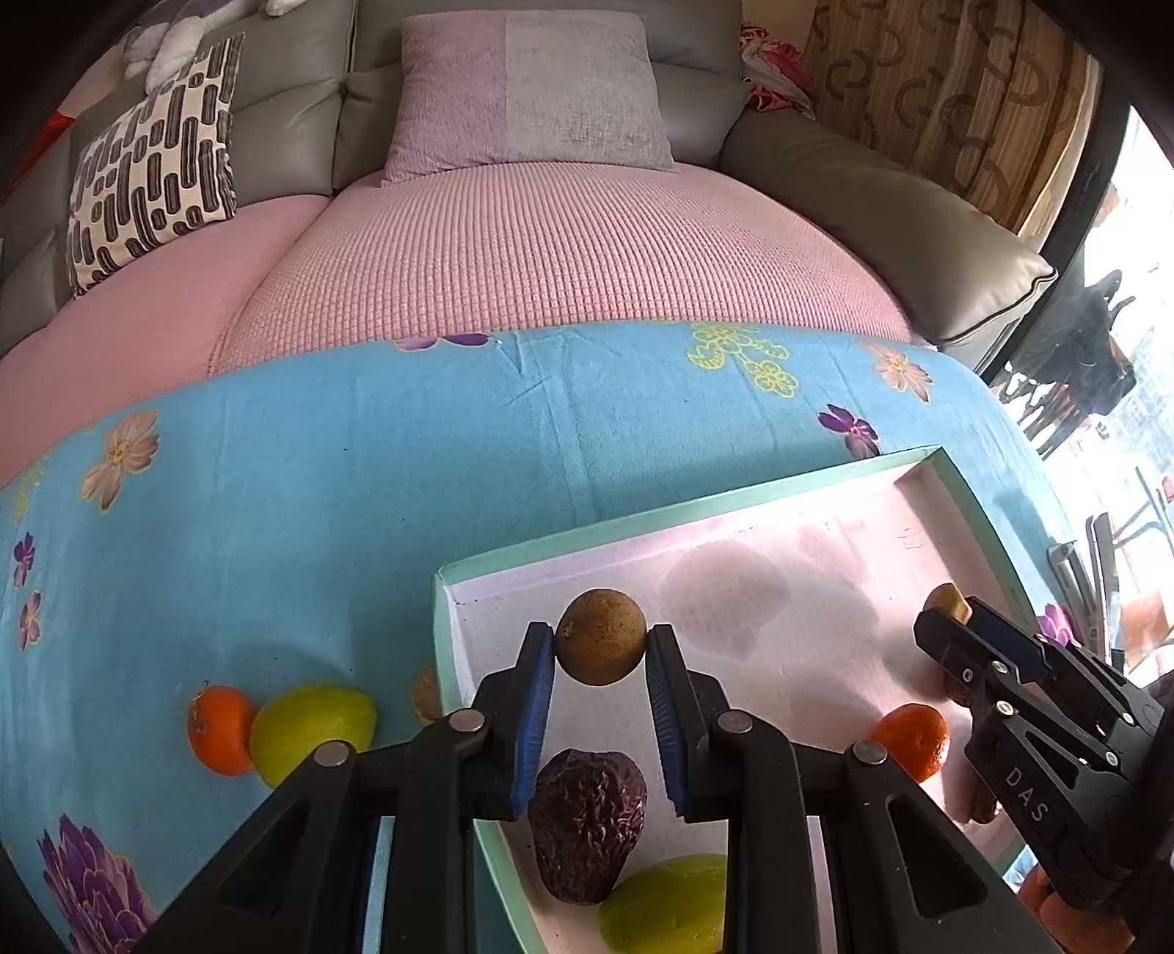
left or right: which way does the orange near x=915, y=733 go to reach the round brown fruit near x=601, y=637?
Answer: Left.
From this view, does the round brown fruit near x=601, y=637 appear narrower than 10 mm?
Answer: No.
